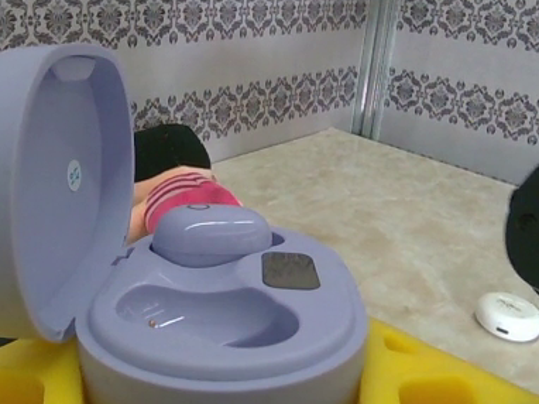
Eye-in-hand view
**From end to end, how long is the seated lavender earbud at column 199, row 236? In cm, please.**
2.0 centimeters

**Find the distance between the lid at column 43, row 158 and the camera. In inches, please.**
3.3 inches

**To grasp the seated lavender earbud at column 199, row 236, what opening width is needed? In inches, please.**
0.4 inches

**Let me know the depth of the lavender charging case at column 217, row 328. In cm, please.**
7.7 centimeters

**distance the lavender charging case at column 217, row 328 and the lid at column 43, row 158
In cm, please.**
3.6 centimeters

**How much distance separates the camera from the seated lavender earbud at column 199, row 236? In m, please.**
0.091 meters

